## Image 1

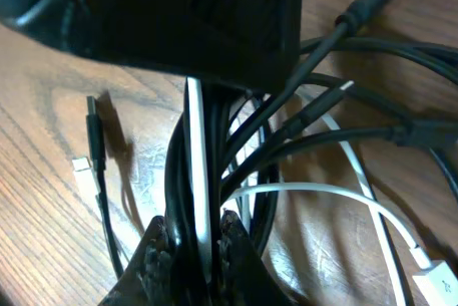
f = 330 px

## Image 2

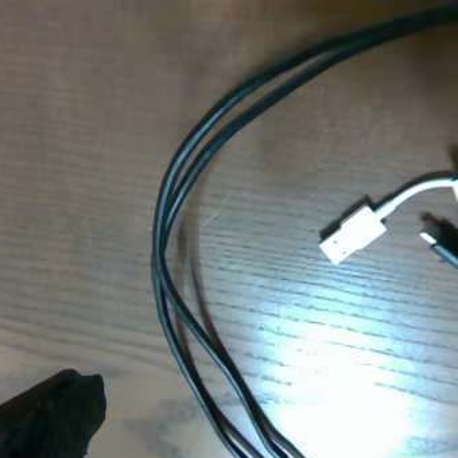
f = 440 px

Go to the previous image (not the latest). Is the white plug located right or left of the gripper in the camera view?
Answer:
right
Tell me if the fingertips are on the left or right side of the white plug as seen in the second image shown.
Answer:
left
